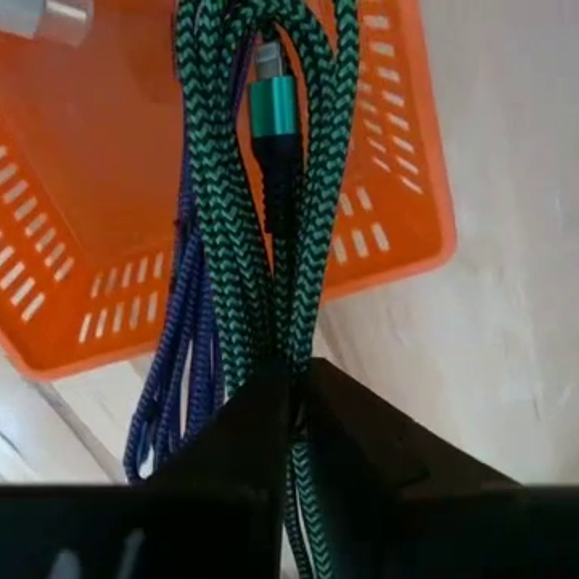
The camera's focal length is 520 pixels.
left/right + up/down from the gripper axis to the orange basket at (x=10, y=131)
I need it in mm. 100 to the left and 47 up
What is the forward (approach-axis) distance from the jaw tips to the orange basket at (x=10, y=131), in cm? 10.3
